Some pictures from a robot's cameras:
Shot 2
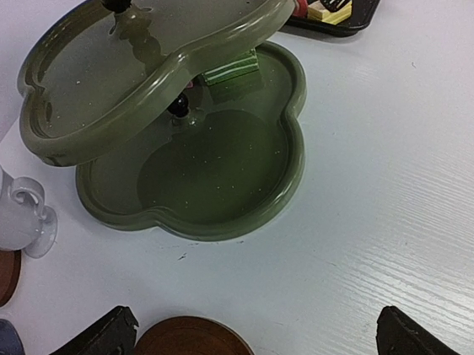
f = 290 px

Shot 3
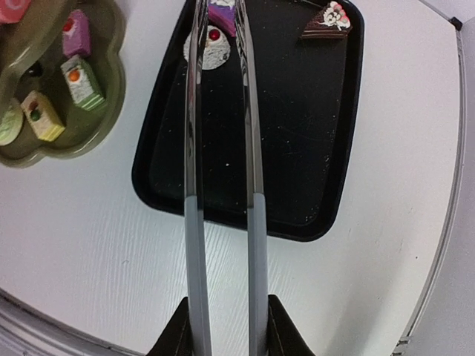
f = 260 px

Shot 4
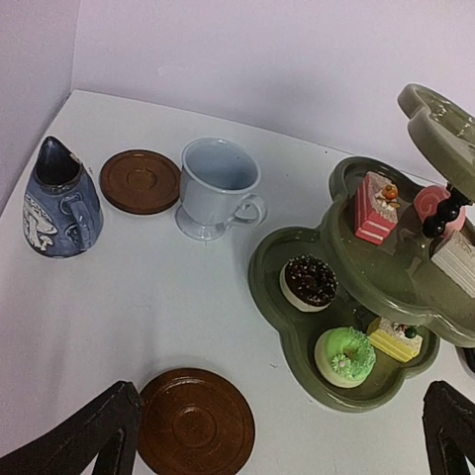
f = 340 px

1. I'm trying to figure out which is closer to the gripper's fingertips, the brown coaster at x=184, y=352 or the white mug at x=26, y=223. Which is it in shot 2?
brown coaster
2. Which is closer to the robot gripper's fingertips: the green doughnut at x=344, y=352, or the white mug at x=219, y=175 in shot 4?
green doughnut
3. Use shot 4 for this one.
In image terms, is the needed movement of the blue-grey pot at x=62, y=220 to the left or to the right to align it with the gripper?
right
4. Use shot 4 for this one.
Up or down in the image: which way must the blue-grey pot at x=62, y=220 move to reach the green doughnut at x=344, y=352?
down
